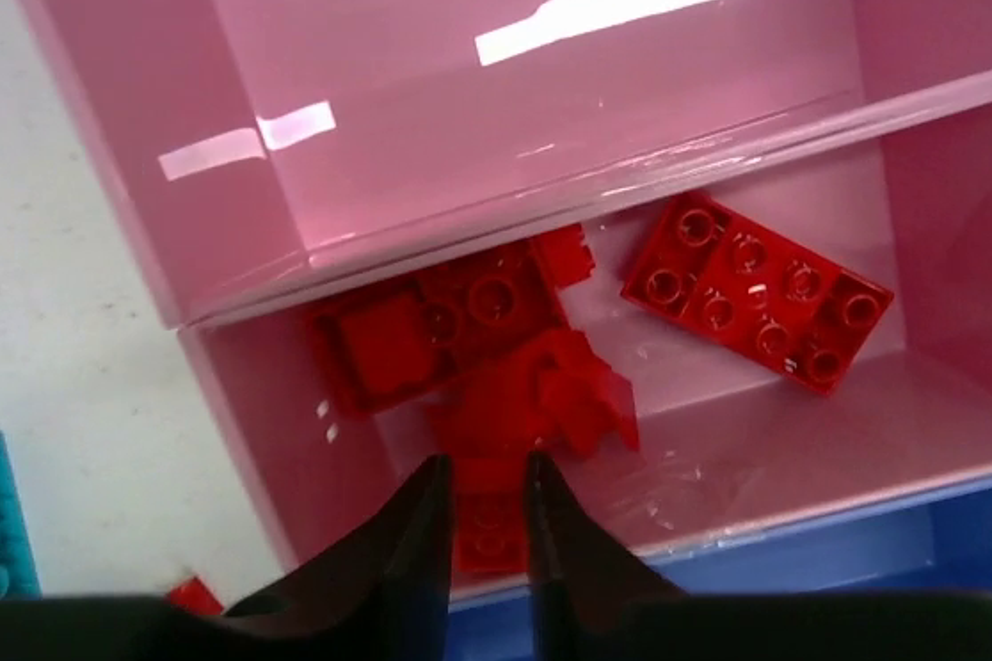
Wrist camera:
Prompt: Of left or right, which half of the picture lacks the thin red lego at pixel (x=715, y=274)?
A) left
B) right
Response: A

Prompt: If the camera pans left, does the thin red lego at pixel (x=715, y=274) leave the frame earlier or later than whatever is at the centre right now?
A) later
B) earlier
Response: B

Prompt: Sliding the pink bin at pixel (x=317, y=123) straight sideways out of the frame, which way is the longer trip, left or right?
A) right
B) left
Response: A

